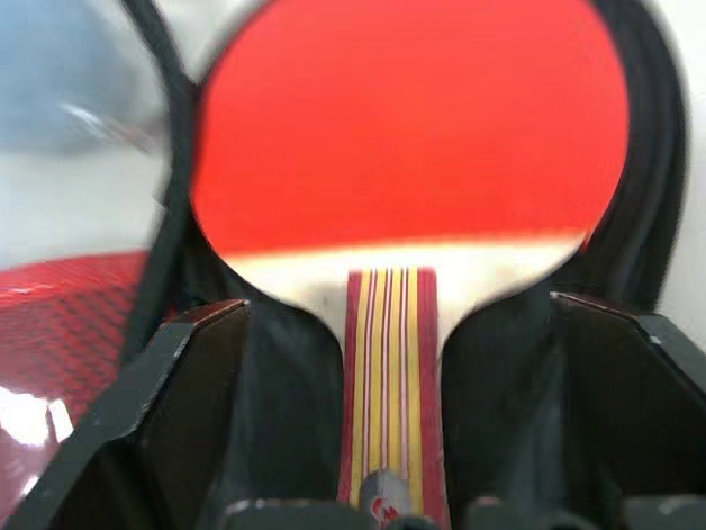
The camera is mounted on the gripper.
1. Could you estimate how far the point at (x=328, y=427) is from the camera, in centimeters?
That's 10.3 centimeters.
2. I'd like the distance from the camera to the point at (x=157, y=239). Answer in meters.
Looks like 0.155 meters.
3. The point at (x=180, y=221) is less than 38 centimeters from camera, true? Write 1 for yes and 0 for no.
1
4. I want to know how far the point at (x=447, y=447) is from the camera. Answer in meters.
That's 0.100 meters.
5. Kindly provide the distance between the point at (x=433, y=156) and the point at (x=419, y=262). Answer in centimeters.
~3.7 centimeters
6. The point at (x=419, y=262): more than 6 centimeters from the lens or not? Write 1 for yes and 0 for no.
1
